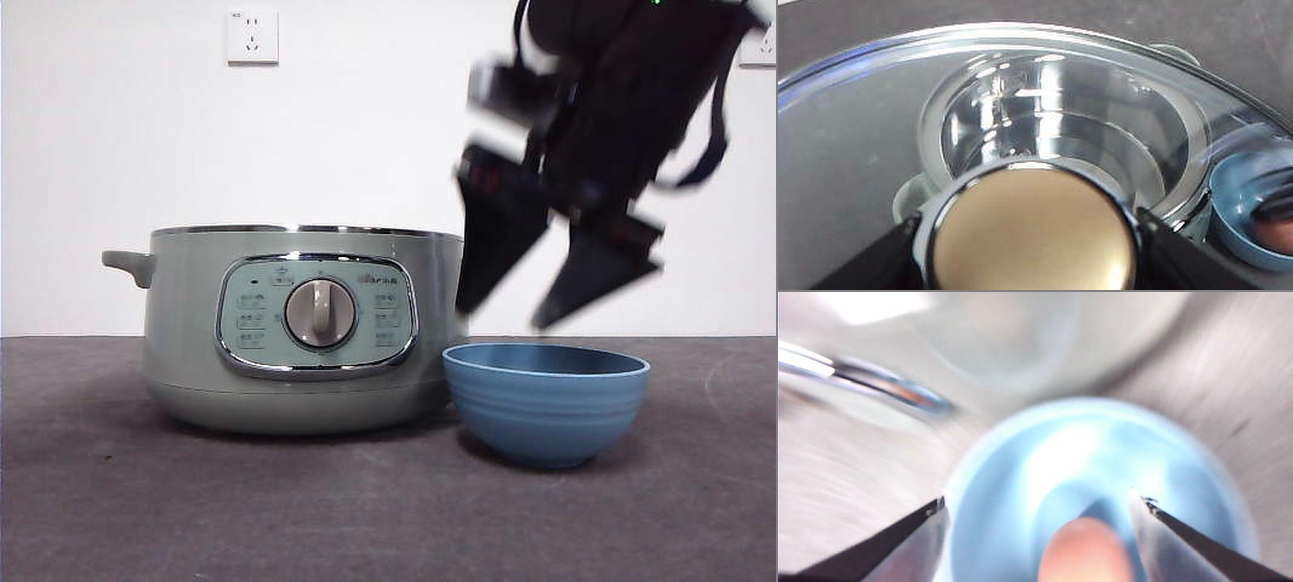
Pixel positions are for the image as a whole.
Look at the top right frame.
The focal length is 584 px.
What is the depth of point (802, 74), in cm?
18.1
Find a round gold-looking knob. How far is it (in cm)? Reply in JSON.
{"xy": [1033, 261], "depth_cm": 9.9}
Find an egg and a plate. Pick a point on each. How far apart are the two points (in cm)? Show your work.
Egg: at (1291, 235), depth ≈ 50.0 cm
Plate: at (1239, 232), depth ≈ 50.5 cm
Gap in the image plane ≈ 4.2 cm
Depth gap = 50.5 − 50.0 = 0.5 cm
Total distance = √(gap in the image plane² + depth gap²) = √(4.2² + 0.5²) = 4.2 cm
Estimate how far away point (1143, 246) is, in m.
0.11
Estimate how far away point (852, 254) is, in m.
0.54
